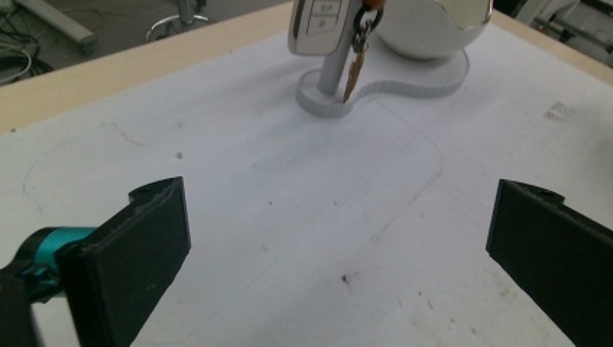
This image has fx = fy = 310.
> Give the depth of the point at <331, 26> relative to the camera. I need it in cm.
approx. 22.8 centimeters
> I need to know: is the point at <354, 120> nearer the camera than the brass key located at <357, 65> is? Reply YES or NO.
NO
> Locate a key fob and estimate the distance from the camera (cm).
<318, 22>, 22.2 centimeters
